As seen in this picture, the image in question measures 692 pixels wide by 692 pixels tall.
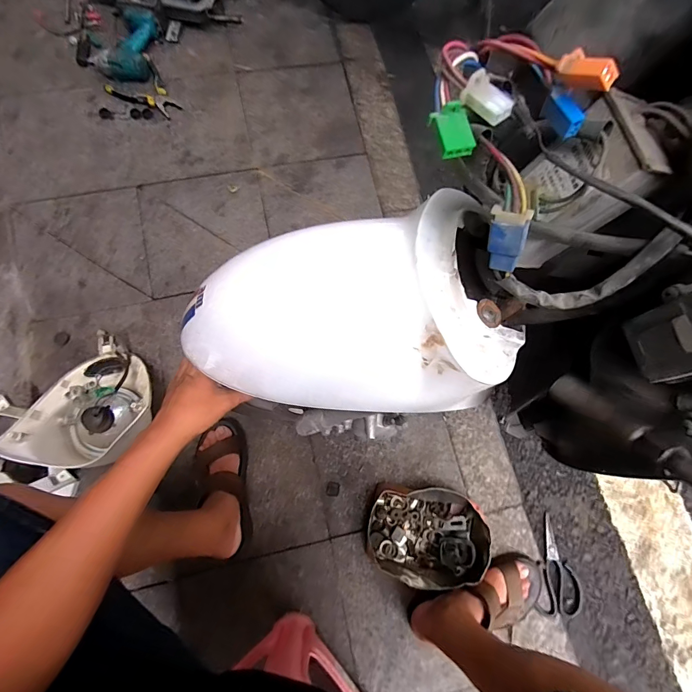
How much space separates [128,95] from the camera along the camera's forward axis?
0.96m

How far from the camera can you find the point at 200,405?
1.379 ft

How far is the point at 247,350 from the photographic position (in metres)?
0.38

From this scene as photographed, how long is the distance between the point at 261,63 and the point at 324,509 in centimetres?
115.3

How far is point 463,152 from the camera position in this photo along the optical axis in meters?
0.17

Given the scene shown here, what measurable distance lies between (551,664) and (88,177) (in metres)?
1.27

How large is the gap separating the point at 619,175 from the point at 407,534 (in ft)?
2.39

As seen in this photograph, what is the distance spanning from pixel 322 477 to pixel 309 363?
485 mm

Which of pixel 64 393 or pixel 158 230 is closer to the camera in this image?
pixel 64 393

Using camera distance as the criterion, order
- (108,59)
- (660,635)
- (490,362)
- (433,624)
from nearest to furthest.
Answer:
(490,362) < (433,624) < (660,635) < (108,59)

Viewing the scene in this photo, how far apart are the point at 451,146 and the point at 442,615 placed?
71.4cm

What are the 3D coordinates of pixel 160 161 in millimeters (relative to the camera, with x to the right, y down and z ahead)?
(-468, -466, 935)

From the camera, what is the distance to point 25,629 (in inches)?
10.82

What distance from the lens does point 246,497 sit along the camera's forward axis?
757 mm

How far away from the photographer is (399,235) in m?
0.32

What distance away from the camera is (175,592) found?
693 millimetres

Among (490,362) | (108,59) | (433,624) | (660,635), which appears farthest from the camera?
(108,59)

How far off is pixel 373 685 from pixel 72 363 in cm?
88.9

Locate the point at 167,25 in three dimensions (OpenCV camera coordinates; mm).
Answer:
(-484, -867, 1003)

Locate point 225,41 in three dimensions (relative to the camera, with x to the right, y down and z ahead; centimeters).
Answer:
(-33.3, -84.2, 102.5)

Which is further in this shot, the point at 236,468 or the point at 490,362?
the point at 236,468

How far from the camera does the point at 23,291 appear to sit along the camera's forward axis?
850mm

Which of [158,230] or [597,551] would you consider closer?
[597,551]
